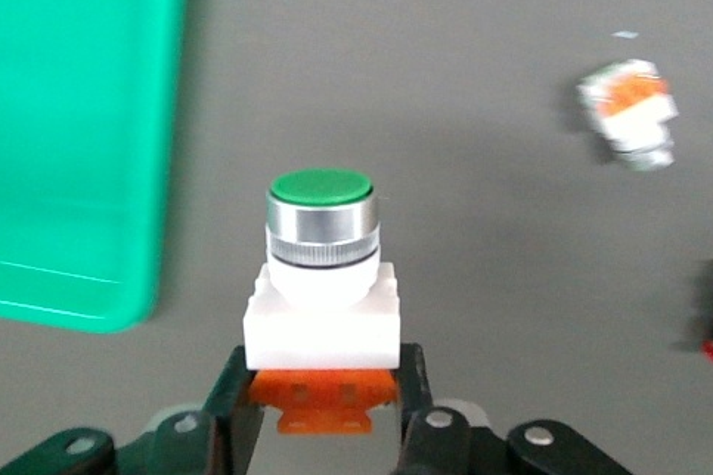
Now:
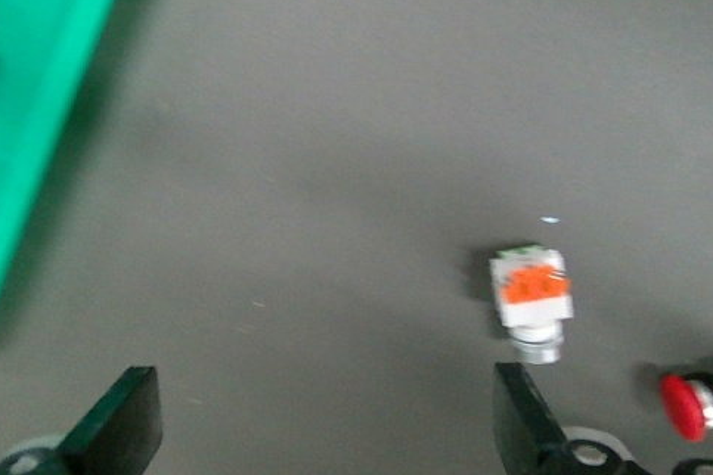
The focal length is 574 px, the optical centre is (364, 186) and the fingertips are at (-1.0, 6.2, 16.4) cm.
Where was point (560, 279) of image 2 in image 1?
[655, 82]
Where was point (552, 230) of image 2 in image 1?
[632, 44]
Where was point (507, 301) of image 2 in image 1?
[608, 116]
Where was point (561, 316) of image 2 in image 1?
[665, 117]
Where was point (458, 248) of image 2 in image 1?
[544, 89]
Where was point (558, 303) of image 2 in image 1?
[659, 105]
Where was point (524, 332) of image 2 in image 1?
[631, 143]
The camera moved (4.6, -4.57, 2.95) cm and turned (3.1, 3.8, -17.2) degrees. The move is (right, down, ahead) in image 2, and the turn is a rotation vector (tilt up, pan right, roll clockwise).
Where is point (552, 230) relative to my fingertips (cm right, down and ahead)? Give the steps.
In image 1: (632, 44)
Lens distortion: small
Corrected for the turn = (632, 44) rotated by (-3.1, -3.8, 17.2) degrees = (610, 156)
Parallax in y = 156 - 230 = -74 px
Pixels from centre = 156 - 186 = -30 px
Depth = (focal length * move down - pixels from centre * move ahead) / parallax = (574 * (-4.57) - (-30) * 2.95) / (-74) = (-2623.18 - (-88.5)) / (-74) = -2534.68 / (-74) = 34.3 cm
Right of the camera = (x - centre x) * depth / focal length = (552 - 364) * 34.3 / 574 = 11.2 cm
Down from the camera = (y - centre y) * depth / focal length = (230 - 186) * 34.3 / 574 = 2.6 cm
Offset = (right, down, depth) - fingertips = (11.2, 2.6, 34.3) - (-1.0, 6.2, 16.4) = (12.2, -3.6, 17.9) cm
Between the fingers? no
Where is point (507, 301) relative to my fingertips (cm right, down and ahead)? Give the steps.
In image 1: (608, 116)
Lens distortion: small
Corrected for the turn = (608, 116) rotated by (-3.1, -3.8, 17.2) degrees = (569, 216)
Parallax in y = 216 - 301 = -85 px
Pixels from centre = 216 - 186 = 30 px
Depth = (focal length * move down - pixels from centre * move ahead) / parallax = (574 * (-4.57) - 30 * 2.95) / (-85) = (-2623.18 - 88.5) / (-85) = -2711.68 / (-85) = 31.9 cm
Right of the camera = (x - centre x) * depth / focal length = (507 - 364) * 31.9 / 574 = 7.9 cm
Down from the camera = (y - centre y) * depth / focal length = (301 - 186) * 31.9 / 574 = 6.4 cm
Offset = (right, down, depth) - fingertips = (7.9, 6.4, 31.9) - (-1.0, 6.2, 16.4) = (8.9, 0.2, 15.5) cm
Between the fingers? no
